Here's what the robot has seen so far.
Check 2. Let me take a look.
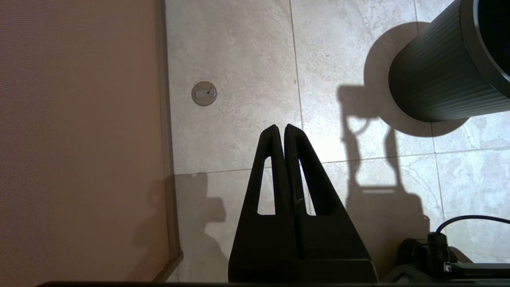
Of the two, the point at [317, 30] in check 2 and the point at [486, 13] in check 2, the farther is the point at [317, 30] in check 2.
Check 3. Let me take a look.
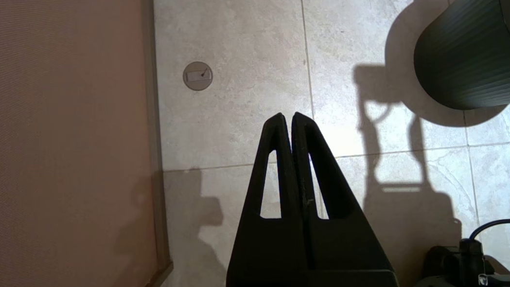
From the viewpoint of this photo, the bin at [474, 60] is four hundred sixty millimetres away.
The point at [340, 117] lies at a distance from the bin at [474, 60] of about two hundred forty-five millimetres.
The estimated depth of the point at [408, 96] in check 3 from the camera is six hundred forty-one millimetres.
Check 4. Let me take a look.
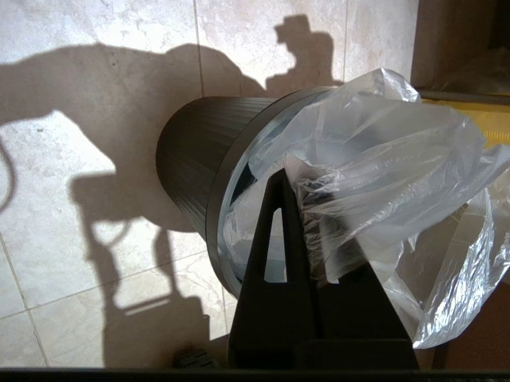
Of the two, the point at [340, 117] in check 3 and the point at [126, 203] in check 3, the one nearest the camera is the point at [126, 203] in check 3.
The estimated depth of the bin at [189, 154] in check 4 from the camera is four hundred twenty millimetres.
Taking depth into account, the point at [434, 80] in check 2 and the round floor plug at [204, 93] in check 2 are four hundred sixty-nine millimetres apart.
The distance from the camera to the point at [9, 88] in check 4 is four hundred forty millimetres.
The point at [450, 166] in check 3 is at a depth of six hundred thirty millimetres.
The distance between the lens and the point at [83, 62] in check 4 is four hundred seventy-five millimetres.
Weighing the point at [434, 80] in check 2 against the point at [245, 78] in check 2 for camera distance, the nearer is the point at [434, 80] in check 2.
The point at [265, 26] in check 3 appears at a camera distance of six hundred fifty-two millimetres.
